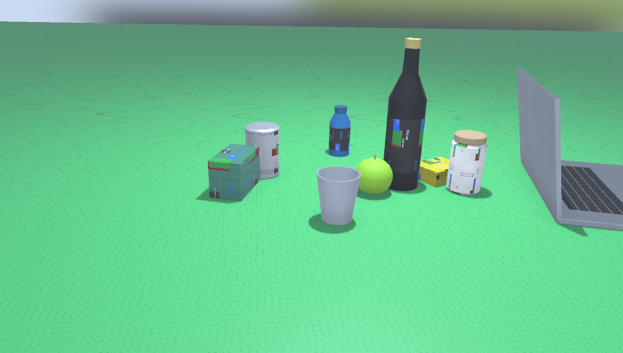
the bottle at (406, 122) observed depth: 96.0 centimeters
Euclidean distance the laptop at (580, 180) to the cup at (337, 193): 58.5 centimeters
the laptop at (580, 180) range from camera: 105.9 centimeters
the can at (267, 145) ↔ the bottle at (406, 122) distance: 29.1 centimeters
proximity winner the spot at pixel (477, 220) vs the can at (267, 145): the spot at pixel (477, 220)
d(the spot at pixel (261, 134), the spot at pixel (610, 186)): 74.4 centimeters
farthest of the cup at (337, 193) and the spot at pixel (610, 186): the spot at pixel (610, 186)
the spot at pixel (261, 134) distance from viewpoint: 101.8 centimeters
